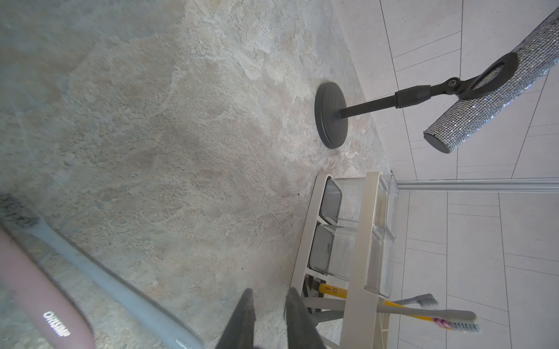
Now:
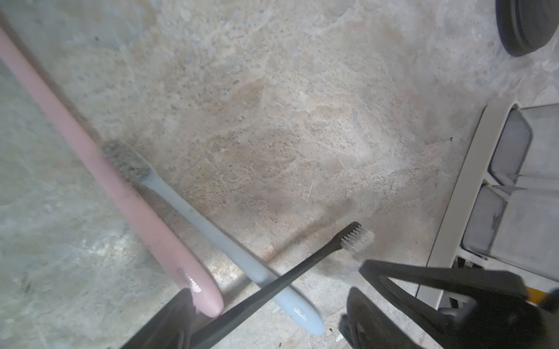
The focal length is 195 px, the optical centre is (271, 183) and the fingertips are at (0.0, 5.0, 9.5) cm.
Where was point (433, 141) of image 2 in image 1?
[287, 195]
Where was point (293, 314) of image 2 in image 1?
[175, 346]
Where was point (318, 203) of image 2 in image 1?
[201, 241]
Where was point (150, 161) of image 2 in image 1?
[32, 209]
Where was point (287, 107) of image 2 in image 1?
[177, 169]
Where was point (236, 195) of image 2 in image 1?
[123, 237]
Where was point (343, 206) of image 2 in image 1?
[223, 243]
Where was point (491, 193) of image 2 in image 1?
[324, 230]
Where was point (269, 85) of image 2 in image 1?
[162, 152]
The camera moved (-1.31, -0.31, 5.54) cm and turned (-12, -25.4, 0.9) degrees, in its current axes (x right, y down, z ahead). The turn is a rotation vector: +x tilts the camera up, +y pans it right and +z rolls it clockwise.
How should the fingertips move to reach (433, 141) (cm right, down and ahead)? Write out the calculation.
In image 1: (287, 195)
Lens distortion: small
Without the rotation = (287, 195) rotated by (12, 25.4, -0.9) degrees = (385, 151)
Parallax in x = 385 - 433 = -48 px
Pixels from centre = 385 - 271 = 114 px
Depth = (focal length * move right - pixels from centre * move ahead) / parallax = (195 * (-1.31) - 114 * 5.54) / (-48) = (-255.45 - 631.56) / (-48) = -887.01 / (-48) = 18.5 cm
Right of the camera ≈ 15.4 cm
Down from the camera ≈ -3.8 cm
Offset = (right, down, depth) - fingertips = (15.4, -3.8, 18.5) - (0.0, 5.0, 9.5) = (15.4, -8.8, 9.0) cm
If I closed now, would that point be between the fingertips? no
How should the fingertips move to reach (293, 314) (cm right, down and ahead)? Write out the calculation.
In image 1: (175, 346)
Lens distortion: small
Without the rotation = (175, 346) rotated by (12, 25.4, -0.9) degrees = (276, 276)
Parallax in y = 276 - 314 = -38 px
Pixels from centre = 276 - 183 = 93 px
Depth = (focal length * move down - pixels from centre * move ahead) / parallax = (195 * (-0.31) - 93 * 5.54) / (-38) = (-60.45 - 515.22) / (-38) = -575.67 / (-38) = 15.1 cm
Right of the camera ≈ 1.7 cm
Down from the camera ≈ 9.5 cm
Offset = (right, down, depth) - fingertips = (1.7, 9.5, 15.1) - (0.0, 5.0, 9.5) = (1.7, 4.5, 5.6) cm
If I closed now, would that point be between the fingertips? no
